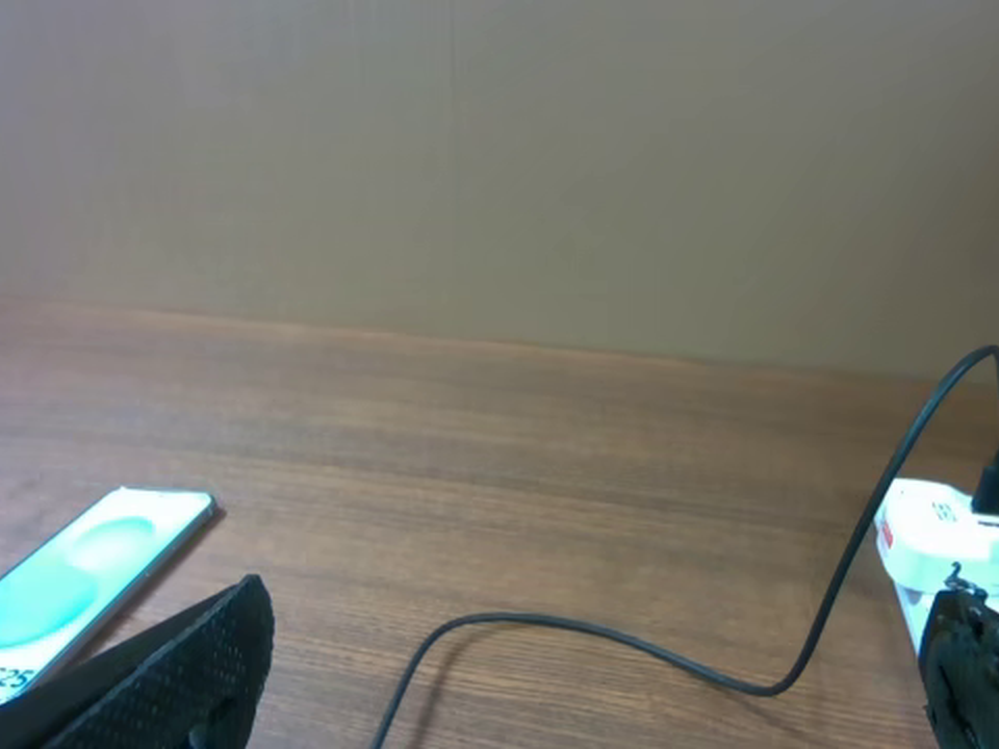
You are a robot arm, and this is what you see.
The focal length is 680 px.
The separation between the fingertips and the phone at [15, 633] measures 35.2cm.
